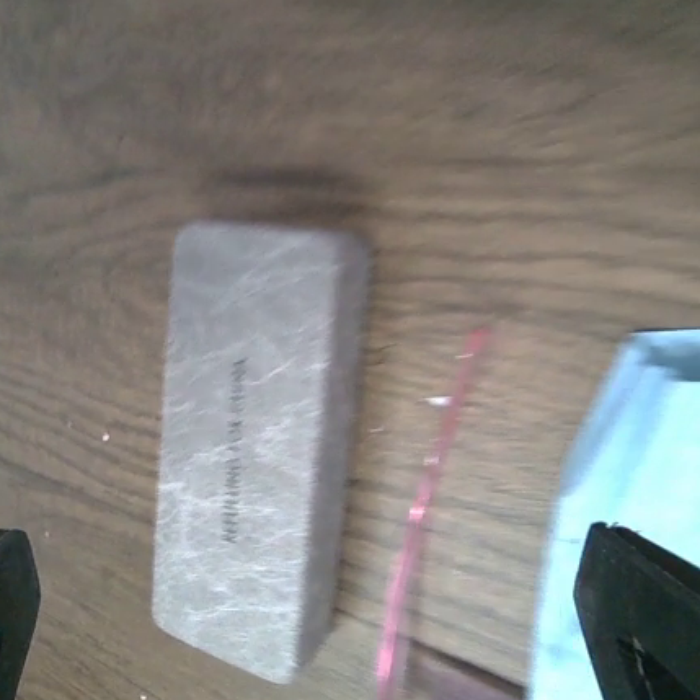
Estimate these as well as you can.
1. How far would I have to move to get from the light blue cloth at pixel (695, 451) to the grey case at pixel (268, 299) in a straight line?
That's roughly 134 mm.
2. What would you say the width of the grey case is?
Something like 69 mm.
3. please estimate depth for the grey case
Maybe 210 mm.
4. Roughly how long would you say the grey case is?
About 159 mm.
